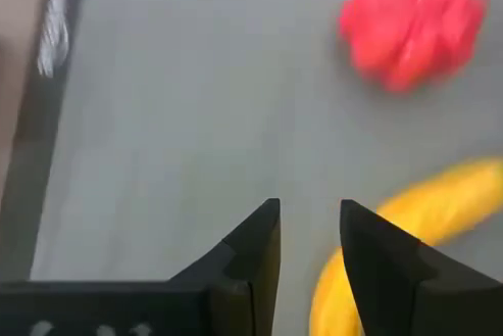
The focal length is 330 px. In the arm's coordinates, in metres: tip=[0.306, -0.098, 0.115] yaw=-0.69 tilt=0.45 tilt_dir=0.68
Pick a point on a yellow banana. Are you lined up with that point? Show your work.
Yellow banana: pixel (431, 214)
Where the gripper would land: (282, 200)
Gap right in the picture ~ 0.081 m
Gap up in the picture ~ -0.007 m
Picture right, in the arm's axes = (cos(yaw), sin(yaw)) = (cos(-0.69), sin(-0.69)) = (0.771, -0.637)
Picture up, in the arm's axes = (-sin(yaw), cos(yaw)) = (0.637, 0.771)
Move = gap right * picture right + gap up * picture up = 0.081 * (0.771, -0.637) + (-0.007) * (0.637, 0.771) = (0.058, -0.057) m
Target = tip + move = (0.306, -0.098) + (0.058, -0.057) = (0.364, -0.155) m
Length of the move = sqrt(0.058**2 + (-0.057)**2) = 0.081 m
Lined up (within 0.02 m)? 0.081 >= 0.02, so no
